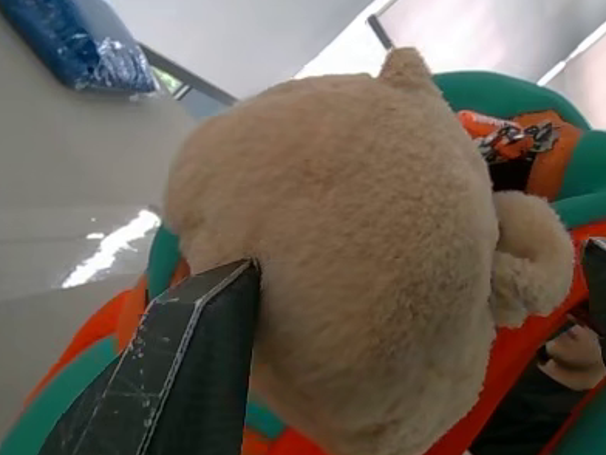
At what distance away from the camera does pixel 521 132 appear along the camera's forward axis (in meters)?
0.165

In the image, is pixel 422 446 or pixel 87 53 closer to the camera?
pixel 422 446

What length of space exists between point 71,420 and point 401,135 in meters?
0.068

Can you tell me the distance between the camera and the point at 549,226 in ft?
0.373

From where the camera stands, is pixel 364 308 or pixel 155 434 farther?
pixel 364 308

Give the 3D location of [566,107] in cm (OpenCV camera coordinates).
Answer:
(8.4, -3.8, 18.6)

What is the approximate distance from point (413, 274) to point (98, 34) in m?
0.567

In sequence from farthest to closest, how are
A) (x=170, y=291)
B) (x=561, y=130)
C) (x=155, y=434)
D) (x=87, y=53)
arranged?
(x=87, y=53)
(x=561, y=130)
(x=170, y=291)
(x=155, y=434)

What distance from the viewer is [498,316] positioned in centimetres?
11.1

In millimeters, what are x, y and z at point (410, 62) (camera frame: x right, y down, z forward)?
(21, -33, 120)

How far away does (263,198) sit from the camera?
4.22 inches

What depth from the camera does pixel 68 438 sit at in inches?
2.50

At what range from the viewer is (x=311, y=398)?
0.101 metres

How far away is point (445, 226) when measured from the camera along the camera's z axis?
97 mm

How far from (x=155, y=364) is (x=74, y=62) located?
21.73 inches

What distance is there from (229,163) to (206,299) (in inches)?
1.43

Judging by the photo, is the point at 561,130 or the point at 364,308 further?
the point at 561,130

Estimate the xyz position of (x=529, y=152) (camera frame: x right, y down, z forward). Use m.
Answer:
(0.062, -0.021, 0.162)

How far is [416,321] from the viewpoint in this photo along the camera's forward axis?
9.7 cm

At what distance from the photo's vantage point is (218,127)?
11.8cm

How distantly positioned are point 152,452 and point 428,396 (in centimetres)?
5.5

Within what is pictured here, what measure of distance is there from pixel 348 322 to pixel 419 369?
0.050 feet

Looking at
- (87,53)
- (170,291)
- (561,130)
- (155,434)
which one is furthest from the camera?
(87,53)
